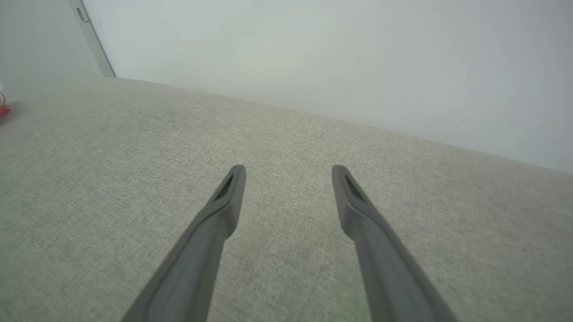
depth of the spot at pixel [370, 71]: 37.8 centimetres
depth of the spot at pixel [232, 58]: 48.4 centimetres
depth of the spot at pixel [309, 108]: 46.5 centimetres
